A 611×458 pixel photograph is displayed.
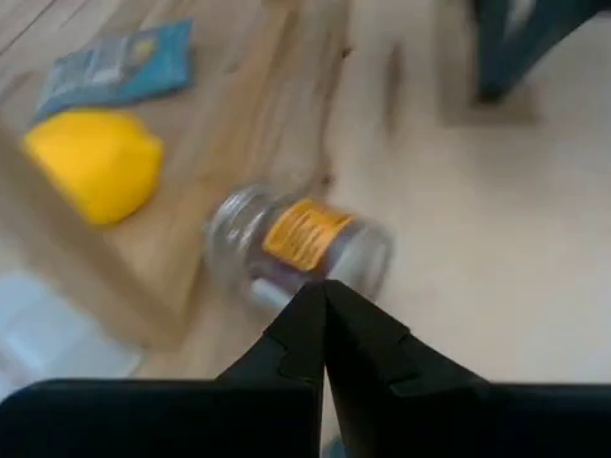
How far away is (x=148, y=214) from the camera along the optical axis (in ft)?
0.589

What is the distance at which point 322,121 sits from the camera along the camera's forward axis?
209 mm

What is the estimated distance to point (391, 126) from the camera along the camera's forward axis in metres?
0.200

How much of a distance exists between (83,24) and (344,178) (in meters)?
0.298

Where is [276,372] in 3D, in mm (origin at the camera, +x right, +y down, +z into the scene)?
(-4, 21, 60)

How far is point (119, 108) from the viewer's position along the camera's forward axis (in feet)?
0.776

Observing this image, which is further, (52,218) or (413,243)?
(413,243)

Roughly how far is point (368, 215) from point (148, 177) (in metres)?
0.095

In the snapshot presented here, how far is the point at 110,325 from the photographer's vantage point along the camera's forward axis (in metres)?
0.127

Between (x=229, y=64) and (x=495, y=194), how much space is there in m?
0.176

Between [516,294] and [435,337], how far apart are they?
30mm

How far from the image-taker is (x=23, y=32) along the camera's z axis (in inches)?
13.68

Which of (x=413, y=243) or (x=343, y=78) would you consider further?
(x=343, y=78)

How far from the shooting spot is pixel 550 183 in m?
0.164

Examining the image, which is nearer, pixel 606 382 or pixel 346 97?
pixel 606 382

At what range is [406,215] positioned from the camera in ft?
0.533

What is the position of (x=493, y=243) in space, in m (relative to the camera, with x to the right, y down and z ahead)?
(0.065, 0.005, 0.149)
